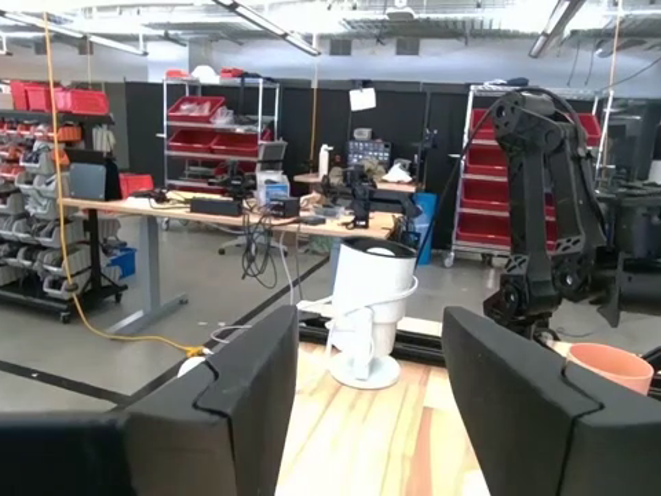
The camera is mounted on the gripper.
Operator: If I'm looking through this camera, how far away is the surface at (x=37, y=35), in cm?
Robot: around 480.4 centimetres
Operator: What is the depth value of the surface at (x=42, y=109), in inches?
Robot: around 98.0 inches
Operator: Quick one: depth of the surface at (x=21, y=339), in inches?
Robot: around 96.2 inches
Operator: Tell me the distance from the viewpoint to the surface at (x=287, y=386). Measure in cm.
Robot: around 9.2 centimetres
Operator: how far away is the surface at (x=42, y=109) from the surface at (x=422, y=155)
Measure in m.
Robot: around 3.153 metres
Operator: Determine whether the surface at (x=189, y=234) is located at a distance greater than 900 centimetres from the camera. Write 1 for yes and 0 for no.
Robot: 0
